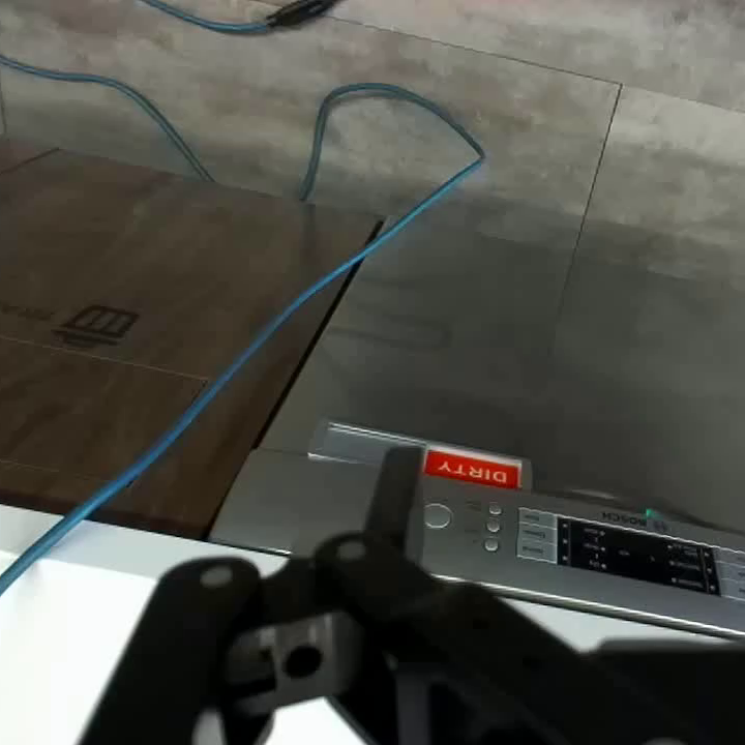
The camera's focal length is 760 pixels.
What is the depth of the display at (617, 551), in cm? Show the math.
Physical size ~ 11.1 cm
Edge pixels: (560, 540), (715, 571)
Size in pixels = sqrt((715 - 560)**2 + (571 - 540)**2) = 158 px
Distance = focal length * physical size / size in pixels = 760 * 11.1 / 158 = 53.4 cm
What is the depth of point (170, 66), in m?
1.04
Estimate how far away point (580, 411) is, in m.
0.71
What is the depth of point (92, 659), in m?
0.41
